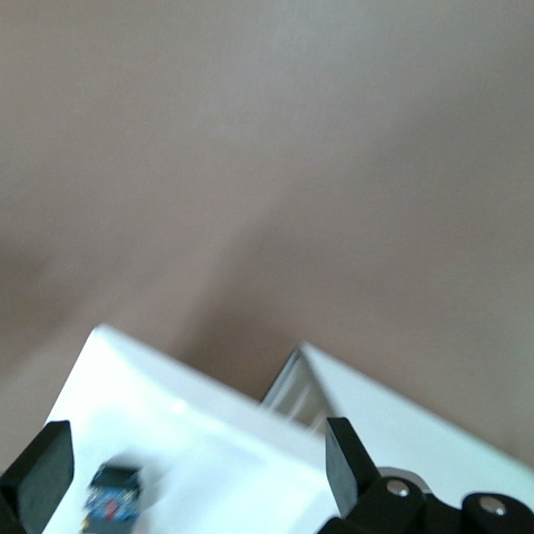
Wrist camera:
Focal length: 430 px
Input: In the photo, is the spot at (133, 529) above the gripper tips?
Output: no
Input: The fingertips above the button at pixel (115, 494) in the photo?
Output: yes
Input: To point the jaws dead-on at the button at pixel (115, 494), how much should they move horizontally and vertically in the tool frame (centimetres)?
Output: 7.1 centimetres to the left, then 12.5 centimetres down
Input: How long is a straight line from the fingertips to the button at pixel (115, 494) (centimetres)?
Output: 20.2 centimetres
